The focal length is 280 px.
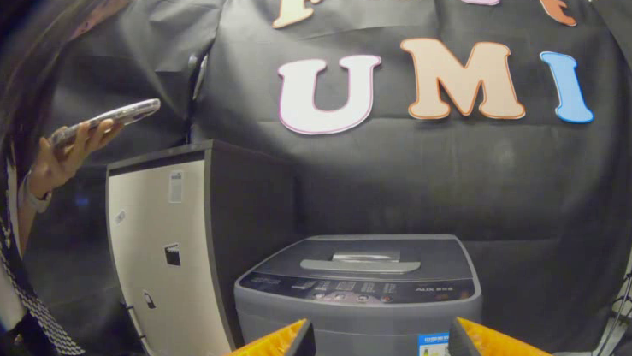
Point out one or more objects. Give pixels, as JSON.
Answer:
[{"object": "phone", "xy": [116, 115]}, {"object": "person", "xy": [32, 174]}, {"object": "grey top-loading washing machine", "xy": [357, 336]}]

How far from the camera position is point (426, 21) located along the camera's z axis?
2.275 feet

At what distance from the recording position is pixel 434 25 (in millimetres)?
685

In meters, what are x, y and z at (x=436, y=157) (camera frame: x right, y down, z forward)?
(0.289, -0.062, 0.636)

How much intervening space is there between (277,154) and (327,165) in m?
0.14

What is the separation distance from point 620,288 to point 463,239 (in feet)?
2.21

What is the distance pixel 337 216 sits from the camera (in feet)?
2.25

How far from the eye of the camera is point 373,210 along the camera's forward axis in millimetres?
663

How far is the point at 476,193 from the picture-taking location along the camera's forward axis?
60.0cm

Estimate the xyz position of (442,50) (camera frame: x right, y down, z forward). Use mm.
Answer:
(328, -436, 668)

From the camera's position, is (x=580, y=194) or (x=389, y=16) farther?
(x=389, y=16)

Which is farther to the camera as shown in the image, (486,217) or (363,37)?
(363,37)

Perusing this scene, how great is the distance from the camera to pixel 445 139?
0.64 m

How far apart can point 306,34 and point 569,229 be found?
1.03 metres

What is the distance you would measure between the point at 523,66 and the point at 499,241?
602 mm

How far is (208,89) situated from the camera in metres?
0.86

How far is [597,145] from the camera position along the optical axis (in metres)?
0.51
